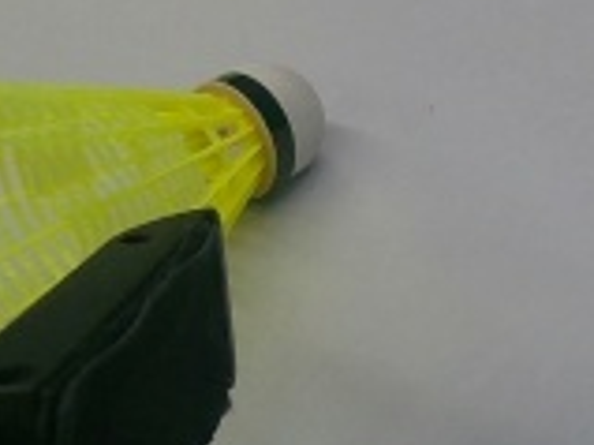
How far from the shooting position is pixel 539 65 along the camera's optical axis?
201 millimetres

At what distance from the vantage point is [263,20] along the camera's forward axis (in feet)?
0.791

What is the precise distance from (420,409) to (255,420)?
0.029 metres

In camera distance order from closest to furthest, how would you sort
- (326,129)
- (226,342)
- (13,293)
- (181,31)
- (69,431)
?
(69,431) → (226,342) → (13,293) → (326,129) → (181,31)

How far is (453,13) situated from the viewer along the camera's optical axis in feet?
0.738

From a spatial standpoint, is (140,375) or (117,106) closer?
(140,375)

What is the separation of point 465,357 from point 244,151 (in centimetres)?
6.2

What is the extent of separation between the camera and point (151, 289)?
0.083 metres

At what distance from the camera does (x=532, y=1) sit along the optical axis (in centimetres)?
22.1

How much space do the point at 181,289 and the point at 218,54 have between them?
157 millimetres

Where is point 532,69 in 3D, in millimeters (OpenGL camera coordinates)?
(60, 39, -200)

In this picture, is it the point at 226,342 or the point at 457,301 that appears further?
the point at 457,301

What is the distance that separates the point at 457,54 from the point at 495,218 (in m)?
0.061

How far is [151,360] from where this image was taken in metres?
0.080

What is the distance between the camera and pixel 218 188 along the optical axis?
168 millimetres

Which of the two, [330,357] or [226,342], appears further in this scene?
[330,357]

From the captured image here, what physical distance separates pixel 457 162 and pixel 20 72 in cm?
13.1

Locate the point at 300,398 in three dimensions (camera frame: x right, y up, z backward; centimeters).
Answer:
(0.1, -3.1, -15.0)

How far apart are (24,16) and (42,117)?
0.132 meters

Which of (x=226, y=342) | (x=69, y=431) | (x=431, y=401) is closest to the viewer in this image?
(x=69, y=431)

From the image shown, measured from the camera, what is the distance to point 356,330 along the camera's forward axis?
15.7 centimetres

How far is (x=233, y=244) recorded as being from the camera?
18.2 cm

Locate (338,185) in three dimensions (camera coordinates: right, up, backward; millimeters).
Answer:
(10, 8, -187)
